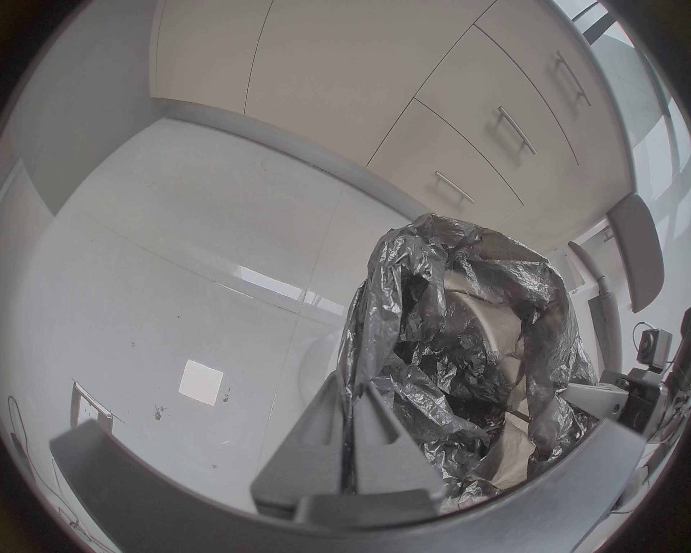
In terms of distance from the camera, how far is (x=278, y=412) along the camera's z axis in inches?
10.74

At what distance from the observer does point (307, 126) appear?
39.4cm

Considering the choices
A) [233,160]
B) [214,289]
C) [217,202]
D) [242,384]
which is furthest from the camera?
[233,160]

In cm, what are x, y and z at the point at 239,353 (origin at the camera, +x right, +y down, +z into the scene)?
(-18.6, 13.6, 28.8)

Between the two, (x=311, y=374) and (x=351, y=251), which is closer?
(x=311, y=374)

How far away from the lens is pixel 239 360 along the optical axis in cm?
28.2

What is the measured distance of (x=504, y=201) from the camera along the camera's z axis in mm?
429

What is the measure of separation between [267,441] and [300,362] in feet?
0.524

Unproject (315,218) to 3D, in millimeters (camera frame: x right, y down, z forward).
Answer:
(-79, -152, 475)

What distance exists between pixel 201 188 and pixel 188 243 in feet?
0.542

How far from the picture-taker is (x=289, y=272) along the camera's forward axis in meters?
0.389

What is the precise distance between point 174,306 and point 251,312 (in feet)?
0.483

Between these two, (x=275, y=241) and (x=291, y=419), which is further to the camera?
(x=275, y=241)

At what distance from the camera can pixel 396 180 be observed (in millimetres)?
485

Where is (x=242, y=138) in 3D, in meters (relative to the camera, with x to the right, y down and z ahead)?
(-0.341, -0.460, 0.481)

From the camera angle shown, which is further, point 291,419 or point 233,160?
point 233,160

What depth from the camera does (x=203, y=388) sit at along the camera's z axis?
9.26 inches

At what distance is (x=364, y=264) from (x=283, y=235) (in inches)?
8.40

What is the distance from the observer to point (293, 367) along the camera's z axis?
0.318 metres

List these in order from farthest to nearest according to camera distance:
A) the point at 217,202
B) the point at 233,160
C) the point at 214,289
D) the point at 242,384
the point at 233,160 → the point at 217,202 → the point at 214,289 → the point at 242,384

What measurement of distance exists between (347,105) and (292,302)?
46.2cm

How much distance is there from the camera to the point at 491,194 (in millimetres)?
429

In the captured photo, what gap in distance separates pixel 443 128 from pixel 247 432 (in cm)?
73.3
